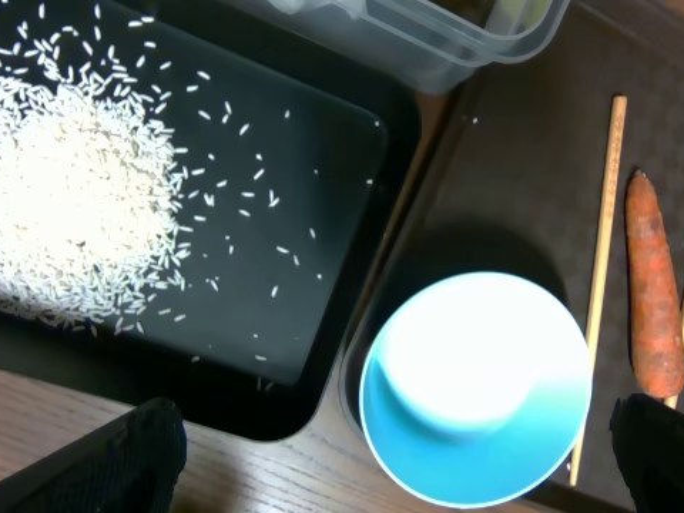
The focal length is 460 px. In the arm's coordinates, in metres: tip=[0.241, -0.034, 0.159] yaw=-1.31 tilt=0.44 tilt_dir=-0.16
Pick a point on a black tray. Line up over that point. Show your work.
Black tray: pixel (349, 133)
Where the gripper would land: (337, 302)
Offset right in the image ≈ 0.006 m
Offset up in the image ≈ 0.093 m
Image right, in the arm's axes = (cos(yaw), sin(yaw)) = (cos(-1.31), sin(-1.31)) = (0.258, -0.966)
Image up, in the arm's axes = (-sin(yaw), cos(yaw)) = (0.966, 0.258)
Move = offset right · image right + offset up · image up = 0.006 · (0.258, -0.966) + 0.093 · (0.966, 0.258) = (0.091, 0.018) m
Goal = tip + move = (0.241, -0.034) + (0.091, 0.018) = (0.332, -0.016) m
Distance to move = √(0.091² + 0.018²) = 0.093 m
Lined up before the move (within 0.02 m)? 0.093 ≥ 0.02, so no
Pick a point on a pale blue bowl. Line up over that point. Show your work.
Pale blue bowl: pixel (459, 470)
Where the gripper would land: (337, 302)
Offset right in the image ≈ 0.063 m
Offset up in the image ≈ -0.087 m
Image right, in the arm's axes = (cos(yaw), sin(yaw)) = (cos(-1.31), sin(-1.31)) = (0.258, -0.966)
Image up, in the arm's axes = (-sin(yaw), cos(yaw)) = (0.966, 0.258)
Move = offset right · image right + offset up · image up = 0.063 · (0.258, -0.966) + (-0.087) · (0.966, 0.258) = (-0.068, -0.083) m
Goal = tip + move = (0.241, -0.034) + (-0.068, -0.083) = (0.173, -0.117) m
Distance to move = √((-0.068)² + (-0.083)²) = 0.107 m
Lined up before the move (within 0.02 m)? 0.107 ≥ 0.02, so no
